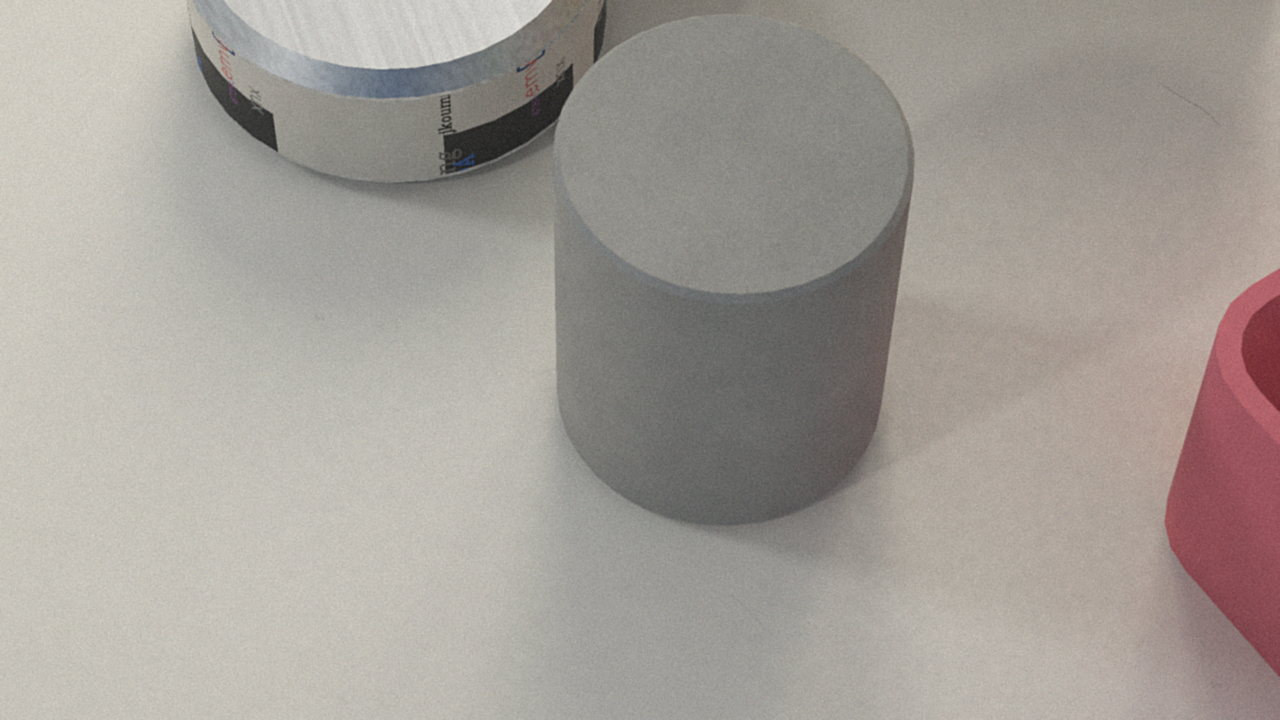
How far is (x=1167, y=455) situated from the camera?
60.2 centimetres

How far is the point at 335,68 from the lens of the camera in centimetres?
60.7

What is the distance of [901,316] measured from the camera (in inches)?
24.37

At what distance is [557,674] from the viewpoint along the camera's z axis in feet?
1.887

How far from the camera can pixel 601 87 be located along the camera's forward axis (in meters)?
0.553

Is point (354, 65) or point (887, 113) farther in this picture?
point (354, 65)

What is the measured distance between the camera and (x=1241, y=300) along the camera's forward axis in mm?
551

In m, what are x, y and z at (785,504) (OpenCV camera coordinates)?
(0.027, 0.027, 0.589)

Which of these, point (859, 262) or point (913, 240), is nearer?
point (859, 262)

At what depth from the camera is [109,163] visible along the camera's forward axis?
0.637m

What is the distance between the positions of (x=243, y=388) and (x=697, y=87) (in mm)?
115

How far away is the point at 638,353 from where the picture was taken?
21.68 inches

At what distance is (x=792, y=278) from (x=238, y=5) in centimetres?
14.3

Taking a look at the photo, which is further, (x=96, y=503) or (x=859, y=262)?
(x=96, y=503)

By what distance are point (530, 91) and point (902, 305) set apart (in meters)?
0.084

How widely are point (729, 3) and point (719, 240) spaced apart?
5.41 inches

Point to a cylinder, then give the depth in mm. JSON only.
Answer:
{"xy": [727, 264], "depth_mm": 533}

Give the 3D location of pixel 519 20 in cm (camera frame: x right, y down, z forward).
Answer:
(-2.3, -6.6, 61.3)
